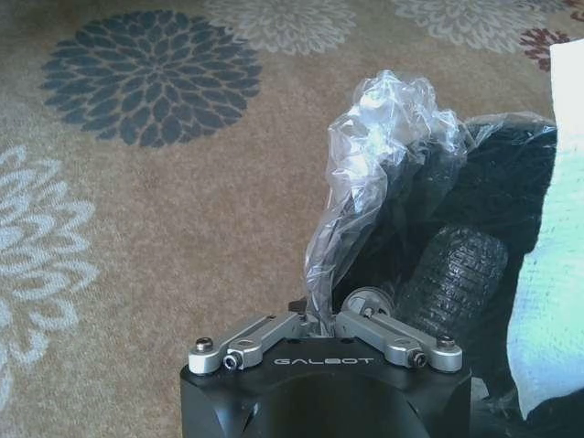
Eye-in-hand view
3D dist the point at [298, 157] to the point at [490, 170]	0.405 metres
the point at [133, 347] depth estimate	0.411 metres
the point at [395, 133] ↔ the point at [203, 50] distance	0.632 metres
the point at [298, 157] depth estimate	0.591 metres
the point at [535, 92]–the point at [133, 347] distance	0.900 metres
measured depth of the point at [535, 92]	0.772 metres
